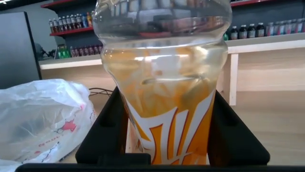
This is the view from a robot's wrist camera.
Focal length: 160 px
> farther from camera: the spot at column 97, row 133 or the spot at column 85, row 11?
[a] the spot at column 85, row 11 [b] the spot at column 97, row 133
a
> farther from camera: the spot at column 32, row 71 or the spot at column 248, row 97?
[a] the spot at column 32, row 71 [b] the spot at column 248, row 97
a
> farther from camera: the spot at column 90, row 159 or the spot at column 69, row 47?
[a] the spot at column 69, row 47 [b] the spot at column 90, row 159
a
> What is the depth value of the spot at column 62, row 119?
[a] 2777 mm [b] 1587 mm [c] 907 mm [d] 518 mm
d
